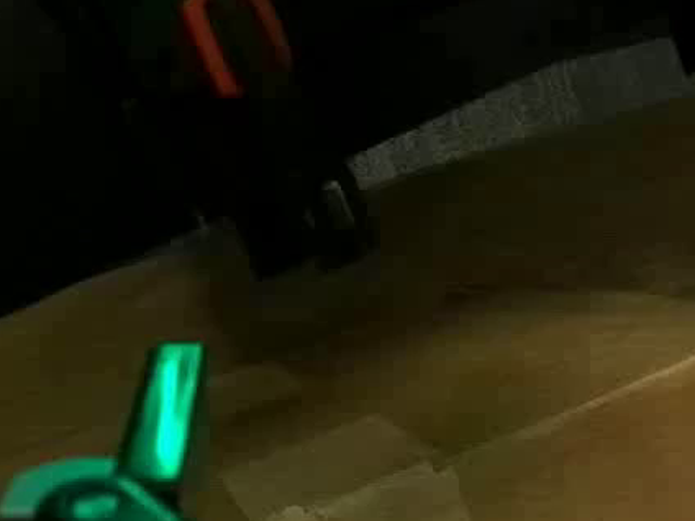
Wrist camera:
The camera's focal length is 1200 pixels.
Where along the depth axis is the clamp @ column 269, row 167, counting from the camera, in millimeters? 415 millimeters
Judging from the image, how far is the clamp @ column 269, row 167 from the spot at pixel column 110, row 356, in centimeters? 28 centimeters
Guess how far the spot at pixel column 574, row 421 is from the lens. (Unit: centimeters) 43 centimeters
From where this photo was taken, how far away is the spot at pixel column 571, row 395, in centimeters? 45 centimeters
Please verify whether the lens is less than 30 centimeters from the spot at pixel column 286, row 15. no
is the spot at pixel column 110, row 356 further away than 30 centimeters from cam yes
